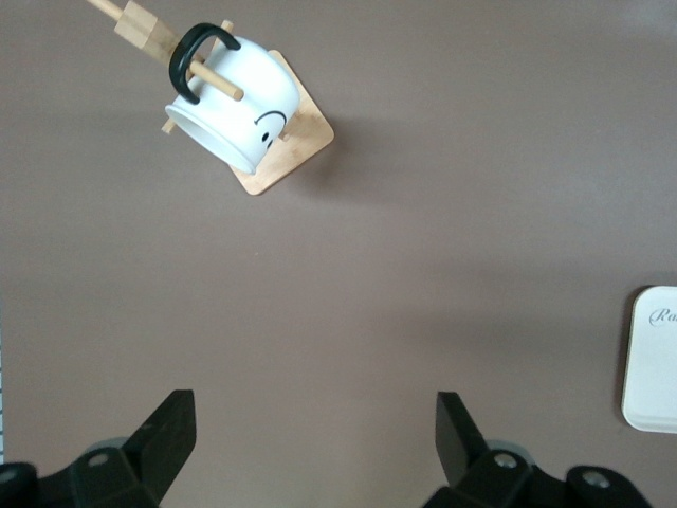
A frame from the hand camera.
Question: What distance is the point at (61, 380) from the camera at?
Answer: About 71.1cm.

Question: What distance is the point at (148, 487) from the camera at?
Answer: About 11.7cm.

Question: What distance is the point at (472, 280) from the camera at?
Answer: About 62.5cm.

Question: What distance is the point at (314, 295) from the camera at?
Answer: About 65.2cm.

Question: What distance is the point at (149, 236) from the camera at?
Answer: About 66.9cm.

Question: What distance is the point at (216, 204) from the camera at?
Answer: About 65.3cm.

